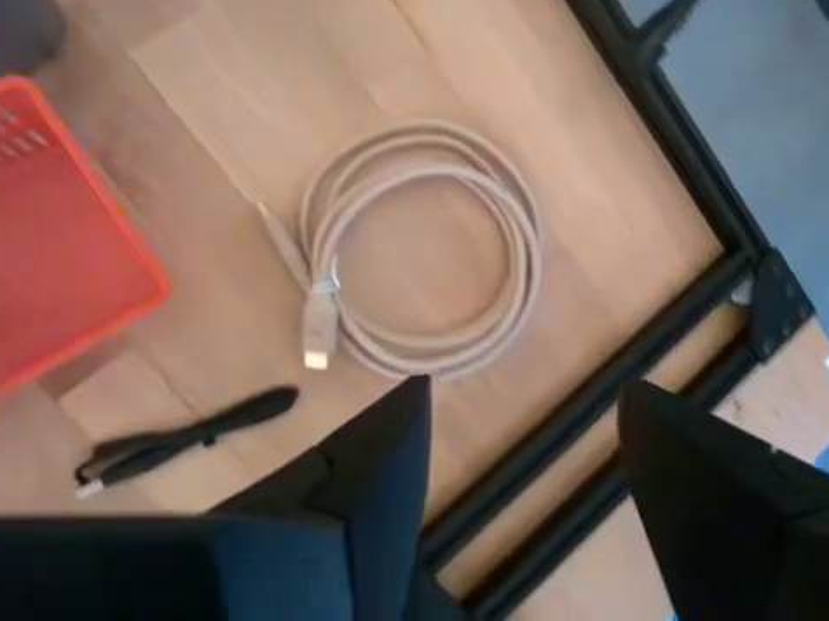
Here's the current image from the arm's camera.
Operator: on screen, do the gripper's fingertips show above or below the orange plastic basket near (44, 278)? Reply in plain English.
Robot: The gripper's fingertips appear below the orange plastic basket near (44, 278) in the image.
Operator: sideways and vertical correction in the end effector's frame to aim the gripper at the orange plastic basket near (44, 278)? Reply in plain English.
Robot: Move the gripper 9.2 in left and 1.3 in down.
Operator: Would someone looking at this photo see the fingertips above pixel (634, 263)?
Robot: No.
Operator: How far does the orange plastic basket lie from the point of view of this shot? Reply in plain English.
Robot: It's roughly 11.4 in from the lens.
